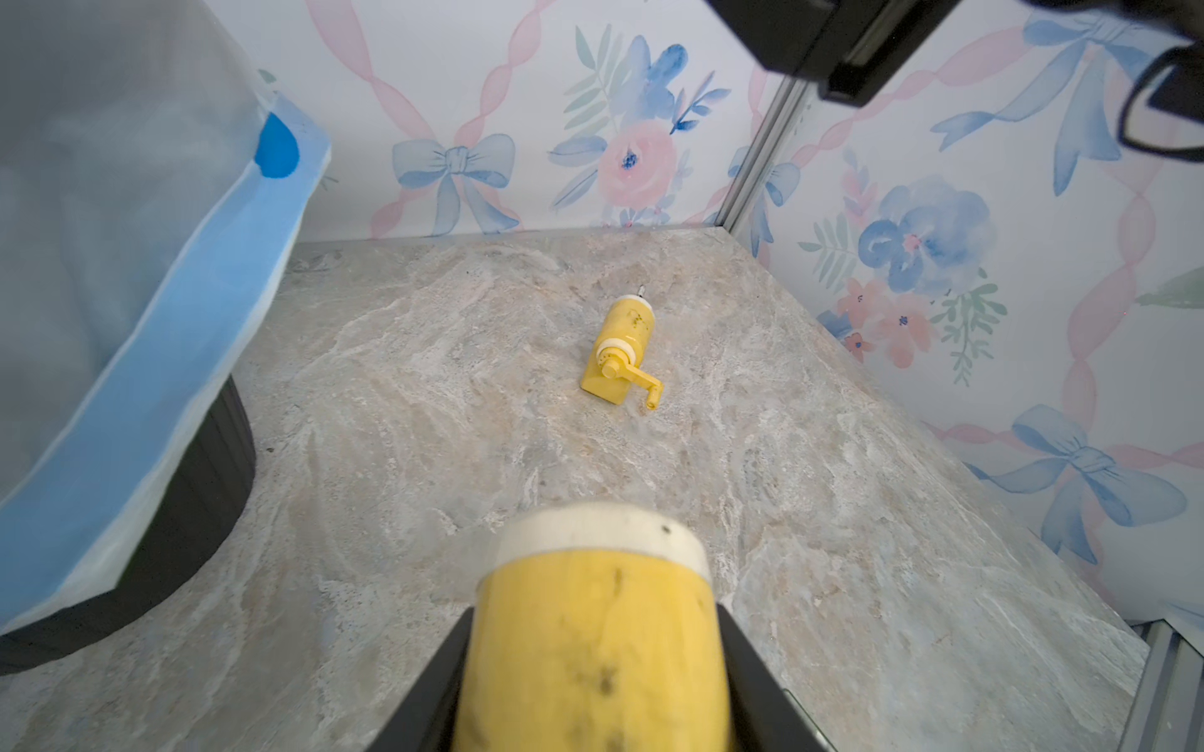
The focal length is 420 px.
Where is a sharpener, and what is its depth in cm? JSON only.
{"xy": [590, 650], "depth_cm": 6.2}
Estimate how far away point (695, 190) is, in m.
0.722
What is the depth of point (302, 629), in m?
0.252
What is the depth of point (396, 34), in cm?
39.2
